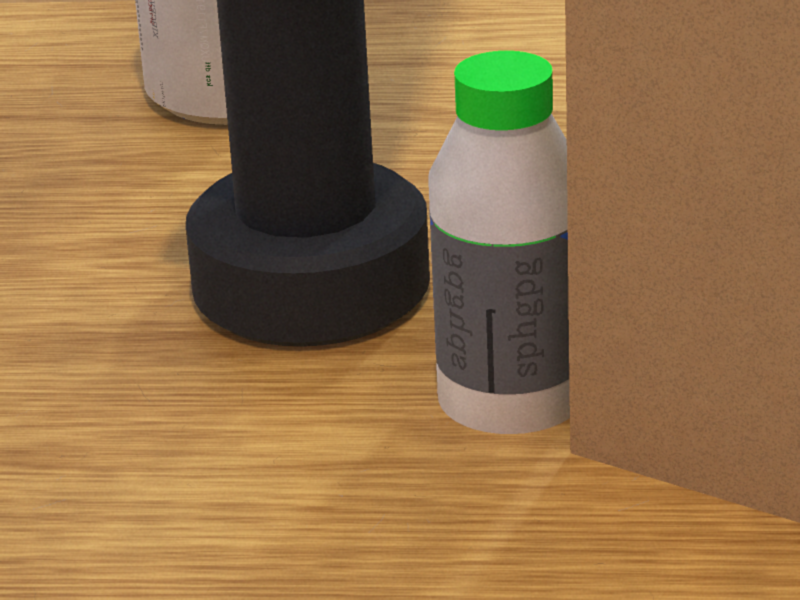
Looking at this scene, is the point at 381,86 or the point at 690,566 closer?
the point at 690,566

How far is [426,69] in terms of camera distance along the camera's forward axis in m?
1.01

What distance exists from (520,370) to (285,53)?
130mm

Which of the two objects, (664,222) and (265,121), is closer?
(664,222)

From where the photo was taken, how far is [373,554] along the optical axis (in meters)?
0.71

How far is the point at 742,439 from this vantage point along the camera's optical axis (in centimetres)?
71.5

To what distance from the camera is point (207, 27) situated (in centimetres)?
94.9

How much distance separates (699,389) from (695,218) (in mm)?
57

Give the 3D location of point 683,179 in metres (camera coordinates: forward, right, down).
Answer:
(0.685, 0.081, -0.034)

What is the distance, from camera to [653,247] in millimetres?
701

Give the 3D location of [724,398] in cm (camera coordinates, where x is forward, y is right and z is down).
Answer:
(71.2, 9.6, 2.9)

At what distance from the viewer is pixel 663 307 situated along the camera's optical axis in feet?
2.33

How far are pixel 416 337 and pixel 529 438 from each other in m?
0.07

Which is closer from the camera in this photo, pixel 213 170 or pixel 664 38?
pixel 664 38

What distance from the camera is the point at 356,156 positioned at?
0.81 metres

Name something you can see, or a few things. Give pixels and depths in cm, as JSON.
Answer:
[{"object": "bottle", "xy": [501, 249], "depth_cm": 73.3}]

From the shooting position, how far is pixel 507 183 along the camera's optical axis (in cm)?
72.6
